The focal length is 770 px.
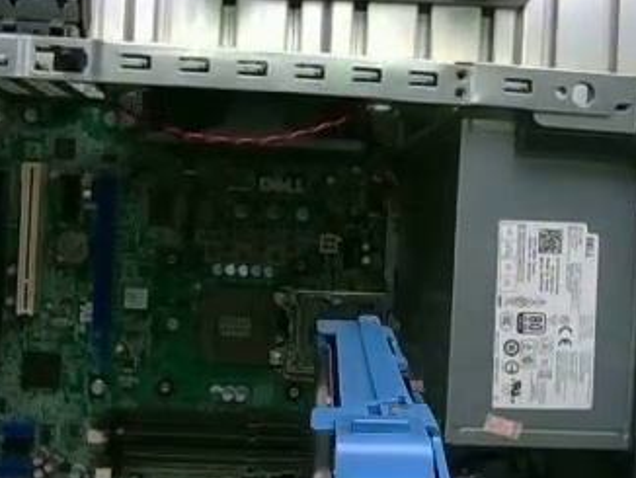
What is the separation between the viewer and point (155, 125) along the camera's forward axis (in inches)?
12.25

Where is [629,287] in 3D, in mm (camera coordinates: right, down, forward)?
(130, 20, 319)

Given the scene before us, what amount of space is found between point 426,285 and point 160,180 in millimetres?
171

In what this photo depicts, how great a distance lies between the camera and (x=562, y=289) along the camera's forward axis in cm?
31.8

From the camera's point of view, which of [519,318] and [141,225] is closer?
[519,318]

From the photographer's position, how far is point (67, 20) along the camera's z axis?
33.4 cm

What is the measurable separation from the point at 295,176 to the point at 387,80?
0.531 ft

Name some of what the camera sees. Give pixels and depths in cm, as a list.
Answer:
- PSU (543, 293): 31.8 cm
- motherboard (194, 274): 45.0 cm

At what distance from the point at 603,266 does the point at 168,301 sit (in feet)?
0.804

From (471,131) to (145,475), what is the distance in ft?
0.915

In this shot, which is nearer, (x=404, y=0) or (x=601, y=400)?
(x=601, y=400)

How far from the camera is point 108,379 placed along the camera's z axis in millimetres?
449

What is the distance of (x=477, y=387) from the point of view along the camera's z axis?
0.318 m

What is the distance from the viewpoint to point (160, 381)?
0.451 meters

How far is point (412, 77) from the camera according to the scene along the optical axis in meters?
0.297

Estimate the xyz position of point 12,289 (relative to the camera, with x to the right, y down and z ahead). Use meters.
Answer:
(-0.174, 0.029, 0.442)

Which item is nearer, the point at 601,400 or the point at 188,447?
the point at 601,400

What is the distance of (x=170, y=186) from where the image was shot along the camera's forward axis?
44.8 cm
